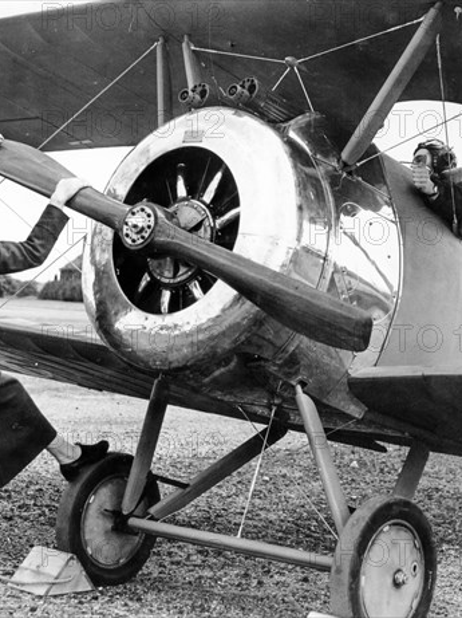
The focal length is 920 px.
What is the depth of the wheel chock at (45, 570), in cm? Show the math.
Edges: (18, 566), (94, 588)
Real size ≈ 34.0 cm
Size in pixels = √((94 − 18)² + (588 − 566)²) = 79 px
Distance = focal length × real size ÷ size in pixels = 920 × 34.0 ÷ 79 = 395.9 cm
